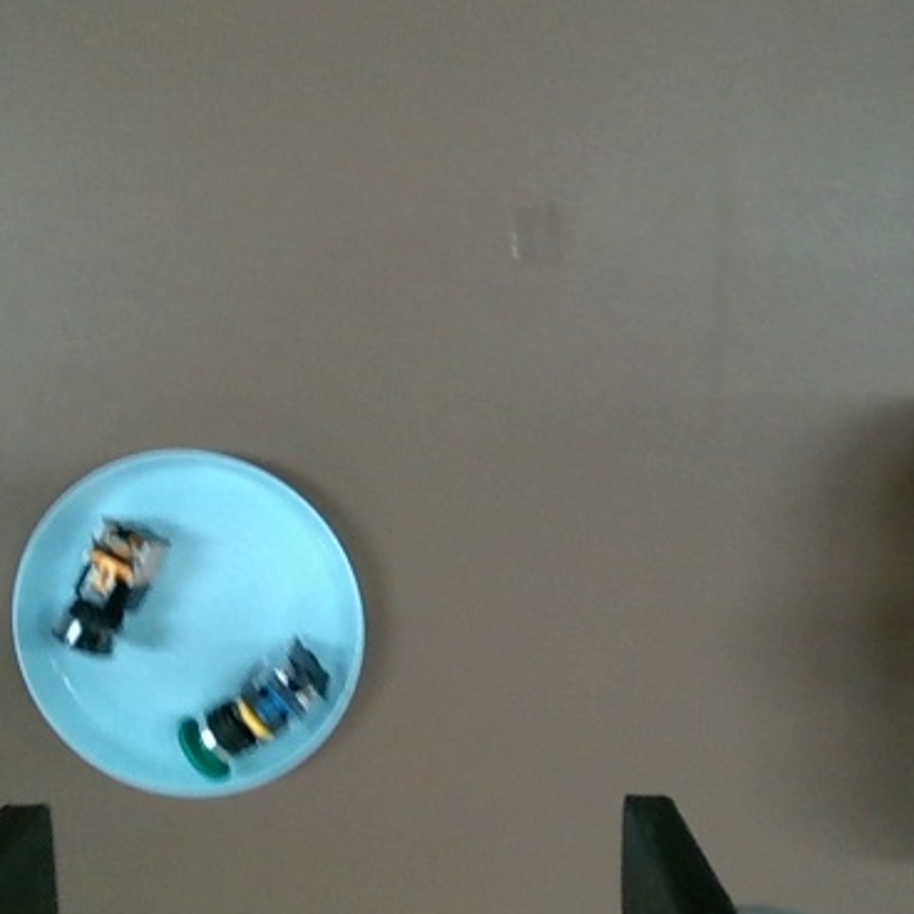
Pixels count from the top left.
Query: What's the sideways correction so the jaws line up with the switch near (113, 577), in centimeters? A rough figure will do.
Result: left by 14
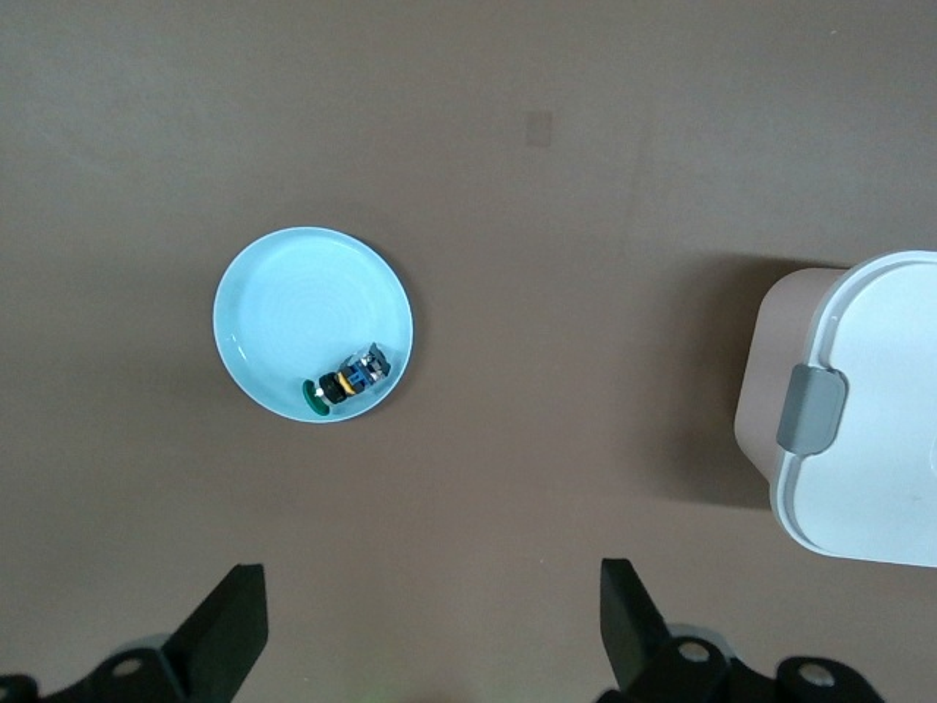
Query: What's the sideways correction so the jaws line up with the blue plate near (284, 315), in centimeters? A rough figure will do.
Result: left by 17
